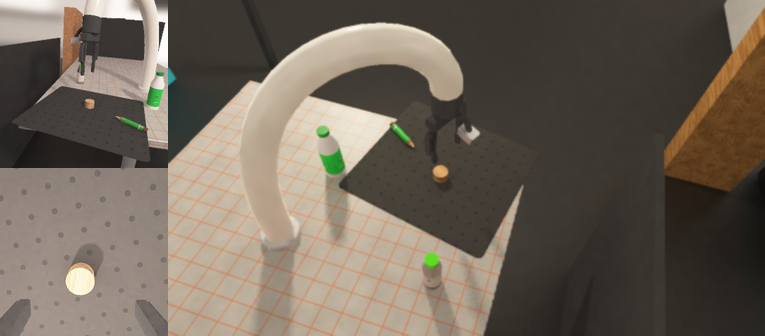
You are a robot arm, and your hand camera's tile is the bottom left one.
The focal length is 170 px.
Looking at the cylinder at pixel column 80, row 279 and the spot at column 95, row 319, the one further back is the spot at column 95, row 319.
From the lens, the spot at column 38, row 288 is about 10.7 inches away.
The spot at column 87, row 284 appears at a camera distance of 9.4 inches.
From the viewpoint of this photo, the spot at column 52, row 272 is 10.4 inches away.
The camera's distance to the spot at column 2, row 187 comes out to 9.5 inches.
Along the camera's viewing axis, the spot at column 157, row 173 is 9.0 inches out.
